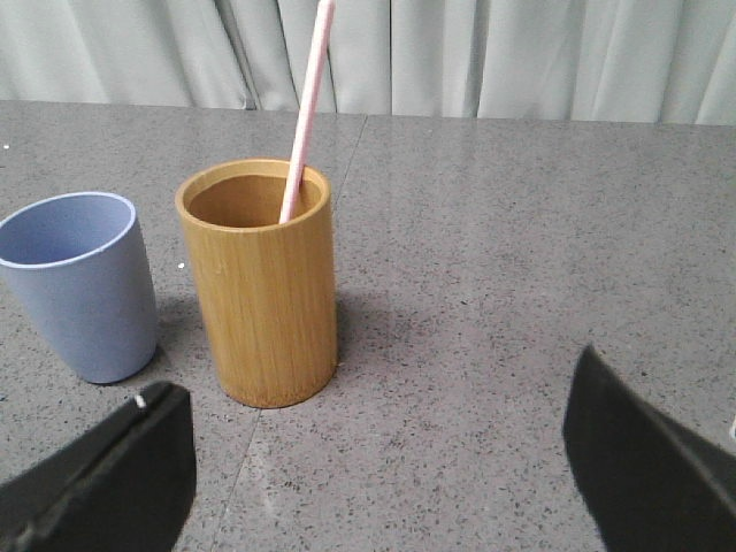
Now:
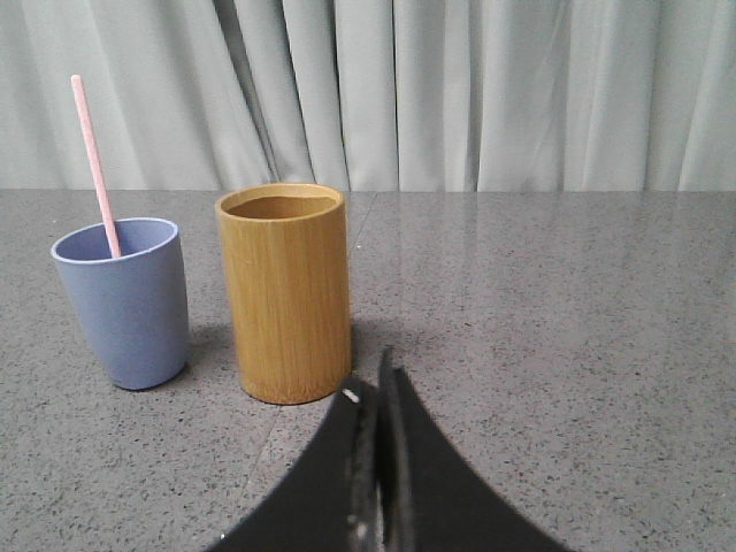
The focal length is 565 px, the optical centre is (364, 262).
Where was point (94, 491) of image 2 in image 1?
hidden
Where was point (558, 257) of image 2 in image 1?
[563, 212]
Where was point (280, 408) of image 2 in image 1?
[259, 413]
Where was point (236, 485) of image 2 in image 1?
[212, 515]
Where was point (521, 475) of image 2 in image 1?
[517, 506]
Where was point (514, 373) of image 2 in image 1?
[512, 370]
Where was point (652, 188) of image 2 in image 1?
[668, 119]
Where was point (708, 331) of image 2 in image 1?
[721, 318]
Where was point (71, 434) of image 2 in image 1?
[33, 441]
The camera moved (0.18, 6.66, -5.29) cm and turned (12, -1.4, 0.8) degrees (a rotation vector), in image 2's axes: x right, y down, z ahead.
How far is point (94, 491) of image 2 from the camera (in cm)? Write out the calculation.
Match in image 1: hidden, so can't triangulate
Depth ≈ 31.7 cm
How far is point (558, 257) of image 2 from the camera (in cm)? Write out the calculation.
Match in image 1: (563, 212)
Lens distortion: small
With the camera's turn undone = (563, 212) rotated by (-12, 1.4, -0.8) degrees = (579, 328)
Disparity in y = 328 - 257 = 71 px
Pixels from centre = 328 - 262 = 66 px
Depth = (focal length * move down - pixels from centre * move ahead) / disparity = (565 * 6.66 - 66 * (-5.29)) / 71 = (3762.9 - (-349.14)) / 71 = 4112.04 / 71 = 57.9 cm
